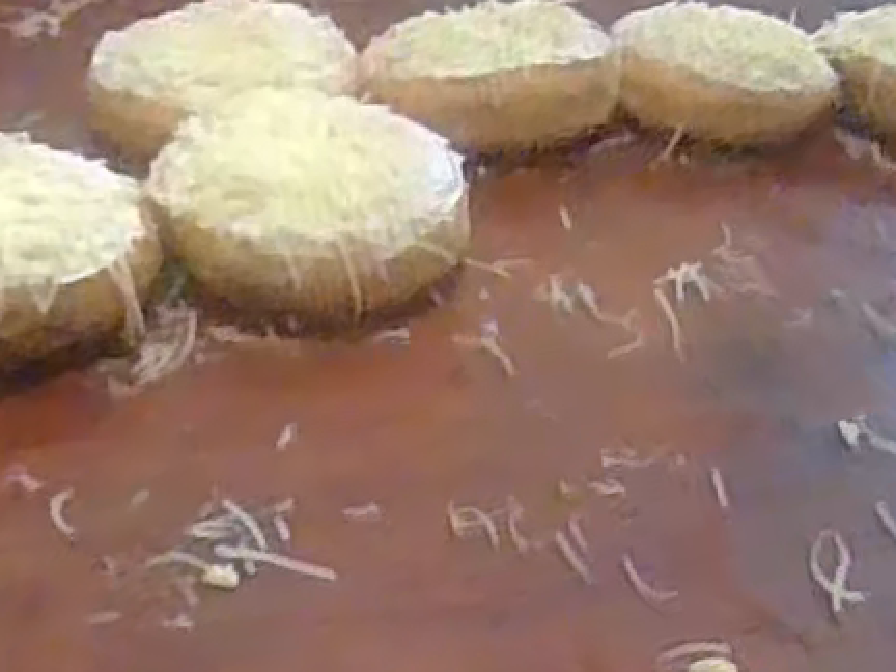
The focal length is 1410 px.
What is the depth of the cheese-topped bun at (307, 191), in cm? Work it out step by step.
Edge pixels: (146, 195), (470, 195)
Real size ≈ 10.6 cm
Size in pixels = 470 − 146 = 324 px
Depth = focal length × real size / size in pixels = 1410 × 10.6 / 324 = 46.1 cm
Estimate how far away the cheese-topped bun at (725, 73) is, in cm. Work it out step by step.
Edge pixels: (616, 57), (840, 95)
Real size ≈ 9.6 cm
Size in pixels = √((840 − 616)² + (95 − 57)²) = 227 px
Depth = focal length × real size / size in pixels = 1410 × 9.6 / 227 = 59.6 cm
